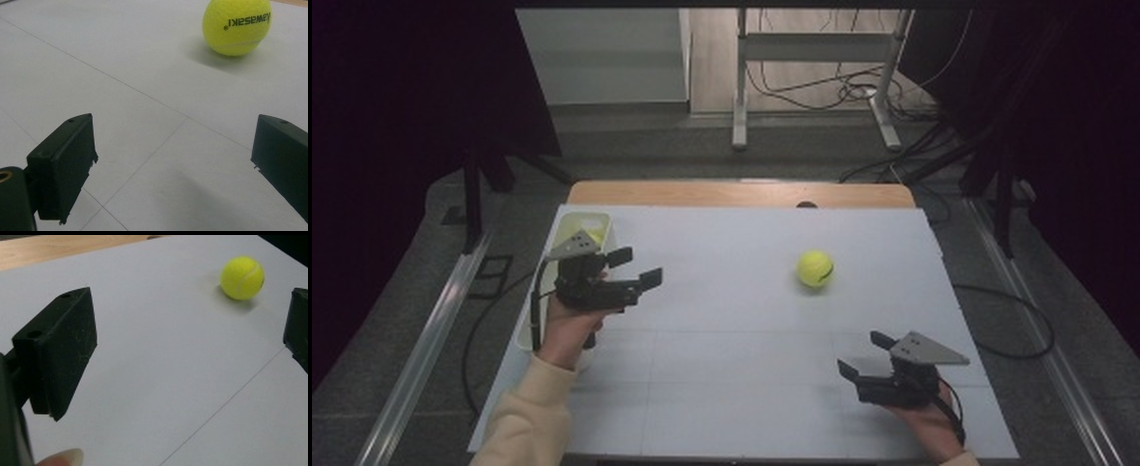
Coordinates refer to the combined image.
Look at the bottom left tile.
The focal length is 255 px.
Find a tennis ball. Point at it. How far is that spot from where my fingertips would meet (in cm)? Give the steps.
Where the fingertips would meet: pixel (185, 314), depth ≈ 10.8 cm
Tennis ball: pixel (242, 276), depth ≈ 36.7 cm
Forward = object depth - fingertip depth = 36.7 - 10.8 = 25.9 cm
Right of the fingertips ≈ 9.4 cm
Down from the fingertips ≈ -6.6 cm
Distance = √(forward² + right² + down²) = √(25.9² + 9.4² + (-6.6)²) = 28.3 cm
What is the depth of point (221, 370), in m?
0.30
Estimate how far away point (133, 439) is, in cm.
21.9
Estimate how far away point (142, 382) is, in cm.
26.0
